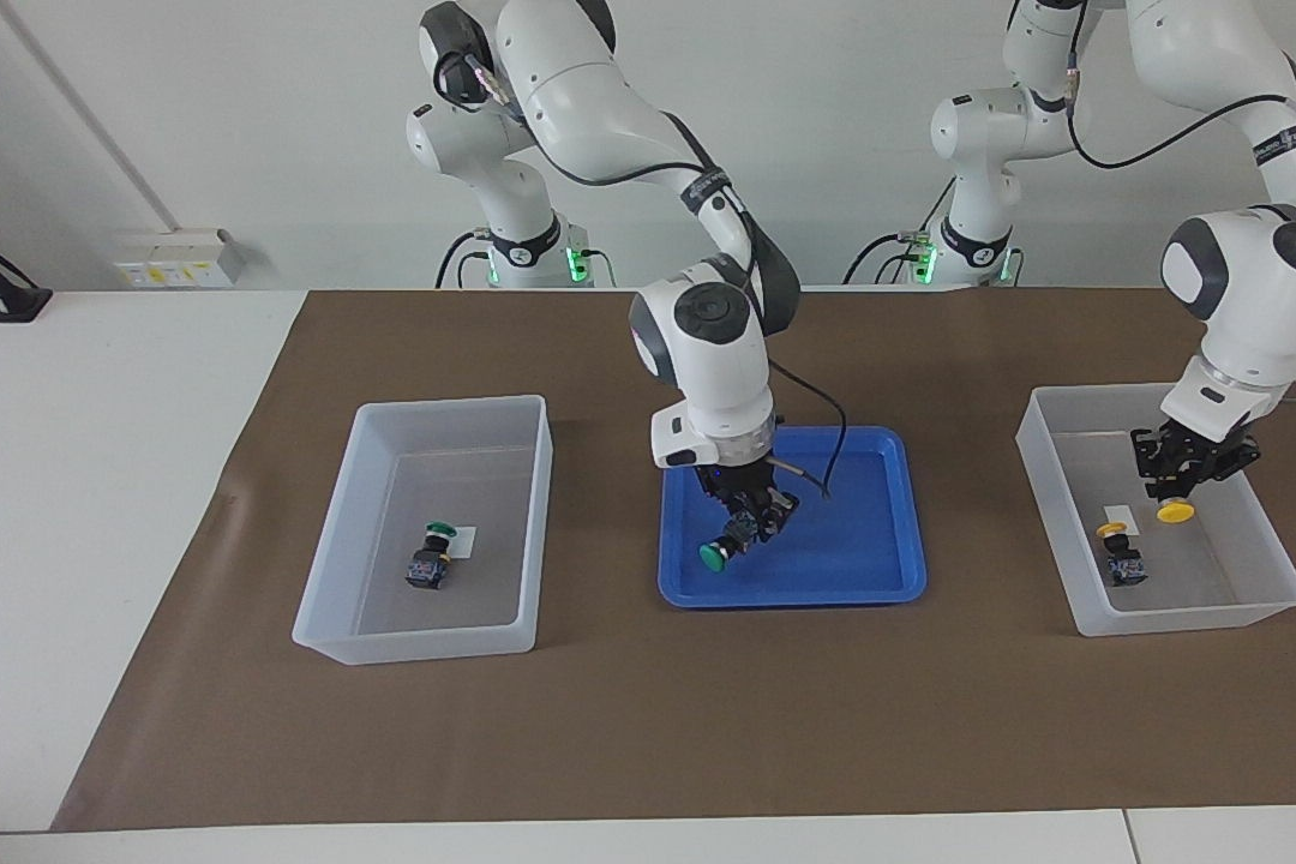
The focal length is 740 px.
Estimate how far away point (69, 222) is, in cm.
180.5
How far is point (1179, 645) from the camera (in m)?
0.90
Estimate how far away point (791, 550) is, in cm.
96.2
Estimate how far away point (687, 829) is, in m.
0.77
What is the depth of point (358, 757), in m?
0.81
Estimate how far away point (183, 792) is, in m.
0.78
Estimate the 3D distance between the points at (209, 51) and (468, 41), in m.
1.16
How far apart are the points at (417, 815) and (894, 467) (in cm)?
69.7
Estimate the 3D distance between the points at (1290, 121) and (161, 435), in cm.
144.4
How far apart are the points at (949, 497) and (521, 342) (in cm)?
69.9
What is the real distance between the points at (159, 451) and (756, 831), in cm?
95.5
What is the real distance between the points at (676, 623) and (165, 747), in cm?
56.7
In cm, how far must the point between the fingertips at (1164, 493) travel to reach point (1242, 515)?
12.4
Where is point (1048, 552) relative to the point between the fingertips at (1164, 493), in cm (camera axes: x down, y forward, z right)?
8.2, 6.5, -11.6
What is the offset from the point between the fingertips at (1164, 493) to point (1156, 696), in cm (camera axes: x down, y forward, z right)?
23.5, -3.4, -2.8
